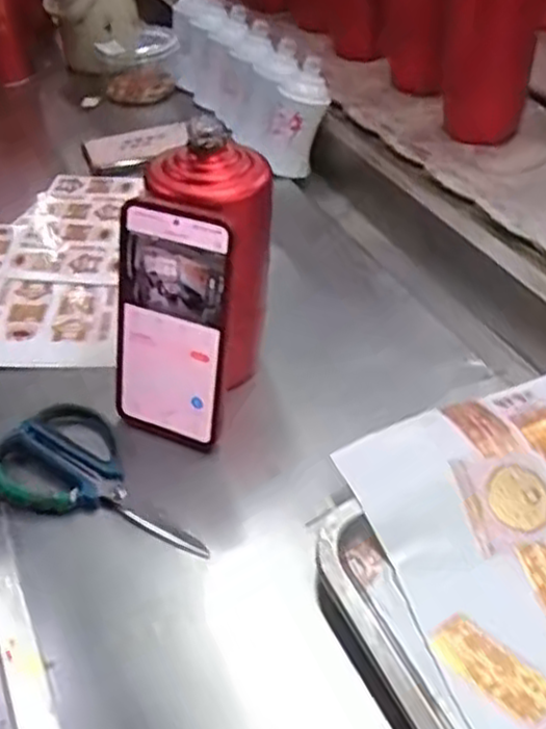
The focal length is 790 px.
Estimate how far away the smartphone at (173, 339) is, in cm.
52.6
